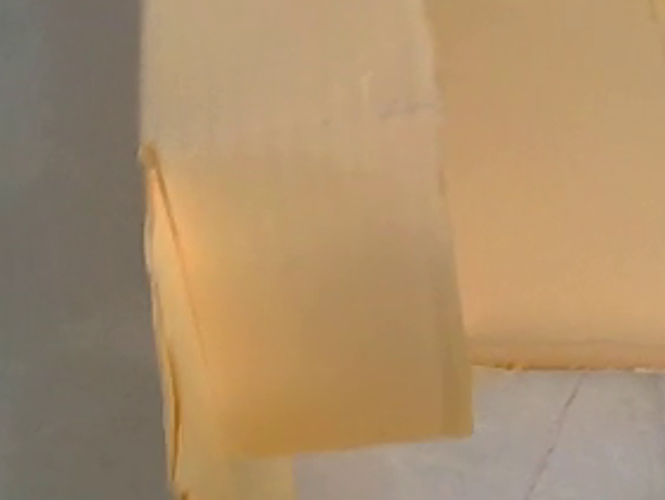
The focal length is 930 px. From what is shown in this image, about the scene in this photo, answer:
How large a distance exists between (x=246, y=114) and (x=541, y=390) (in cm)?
14.3

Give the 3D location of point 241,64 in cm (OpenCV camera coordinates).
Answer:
(-1.2, -2.4, 12.4)

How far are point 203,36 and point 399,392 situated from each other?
0.05 metres

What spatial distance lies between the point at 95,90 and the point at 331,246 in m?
0.13

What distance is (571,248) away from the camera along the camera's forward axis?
0.26 metres

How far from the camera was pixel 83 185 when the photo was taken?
0.714ft

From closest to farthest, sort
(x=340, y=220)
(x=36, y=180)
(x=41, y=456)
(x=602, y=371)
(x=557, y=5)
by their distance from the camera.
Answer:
1. (x=340, y=220)
2. (x=41, y=456)
3. (x=36, y=180)
4. (x=602, y=371)
5. (x=557, y=5)

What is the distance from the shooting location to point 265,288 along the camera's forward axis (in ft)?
0.40

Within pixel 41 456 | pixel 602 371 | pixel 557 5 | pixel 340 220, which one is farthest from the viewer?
pixel 557 5

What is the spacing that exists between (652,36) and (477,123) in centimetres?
8.9

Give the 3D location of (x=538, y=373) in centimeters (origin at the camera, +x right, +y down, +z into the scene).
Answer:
(5.4, 3.2, 23.9)

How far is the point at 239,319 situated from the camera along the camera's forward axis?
123 mm

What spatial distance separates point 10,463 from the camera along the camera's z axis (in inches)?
7.46

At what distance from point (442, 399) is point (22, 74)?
14.3 cm

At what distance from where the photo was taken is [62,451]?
0.634ft

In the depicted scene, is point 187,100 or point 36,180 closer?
point 187,100

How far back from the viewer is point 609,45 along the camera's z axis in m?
0.30

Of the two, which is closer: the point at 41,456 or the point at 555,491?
the point at 41,456

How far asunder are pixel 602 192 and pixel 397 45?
16.7 cm

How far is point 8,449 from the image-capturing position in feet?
0.62

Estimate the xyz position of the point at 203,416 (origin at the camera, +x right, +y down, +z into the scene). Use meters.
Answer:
(-0.016, 0.021, 0.122)

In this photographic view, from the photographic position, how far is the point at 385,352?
0.406 feet

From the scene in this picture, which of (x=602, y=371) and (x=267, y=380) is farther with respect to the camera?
(x=602, y=371)
